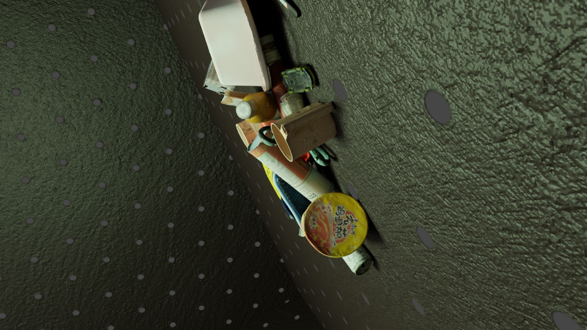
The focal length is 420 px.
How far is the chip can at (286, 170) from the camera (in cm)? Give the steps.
Edges: (254, 138), (324, 194)
Real span across the view ≈ 20.8 cm
Span in pixels = √((324 - 254)² + (194 - 138)²) = 90 px
Depth = focal length · real span / span in pixels = 420 · 20.8 / 90 = 97.1 cm
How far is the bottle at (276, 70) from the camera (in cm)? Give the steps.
Edges: (266, 35), (294, 112)
Real span across the view ≈ 17.4 cm
Span in pixels = √((294 - 266)² + (112 - 35)²) = 82 px
Depth = focal length · real span / span in pixels = 420 · 17.4 / 82 = 89.1 cm
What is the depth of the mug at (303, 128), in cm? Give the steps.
Edges: (274, 136), (334, 107)
Real span across the view ≈ 12.7 cm
Span in pixels = √((334 - 274)² + (136 - 107)²) = 67 px
Depth = focal length · real span / span in pixels = 420 · 12.7 / 67 = 79.6 cm
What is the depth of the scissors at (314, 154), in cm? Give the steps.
Edges: (255, 139), (335, 158)
Real span across the view ≈ 17.9 cm
Span in pixels = √((335 - 255)² + (158 - 139)²) = 82 px
Depth = focal length · real span / span in pixels = 420 · 17.9 / 82 = 91.7 cm
